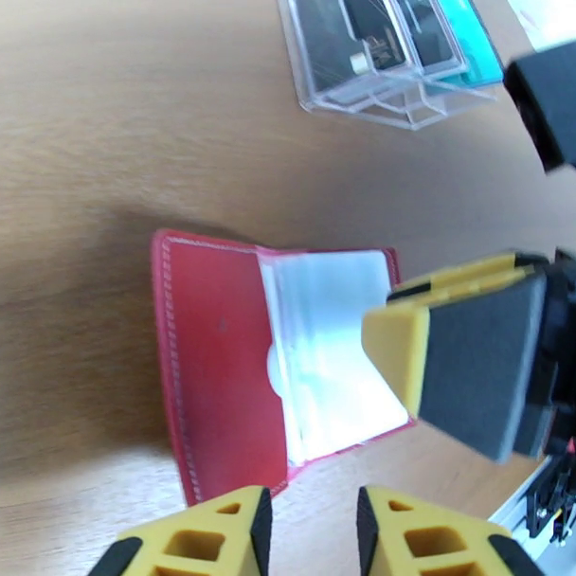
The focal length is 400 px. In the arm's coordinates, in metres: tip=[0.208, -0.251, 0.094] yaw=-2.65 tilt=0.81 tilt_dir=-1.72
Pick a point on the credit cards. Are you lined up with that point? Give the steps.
Credit cards: pixel (338, 351)
Going straight down, the gripper lands at: (216, 434)
Offset right in the picture ~ 0.056 m
Offset up in the picture ~ 0.037 m
Picture right, in the arm's axes = (cos(yaw), sin(yaw)) = (cos(-2.65), sin(-2.65)) = (-0.882, -0.472)
Picture up, in the arm's axes = (-sin(yaw), cos(yaw)) = (0.472, -0.882)
Move = offset right * picture right + offset up * picture up = 0.056 * (-0.882, -0.472) + 0.037 * (0.472, -0.882) = (-0.032, -0.059) m
Target = tip + move = (0.208, -0.251) + (-0.032, -0.059) = (0.176, -0.310) m
Distance to move = sqrt((-0.032)**2 + (-0.059)**2) = 0.067 m
Lined up (within 0.02 m)? 0.067 >= 0.02, so no
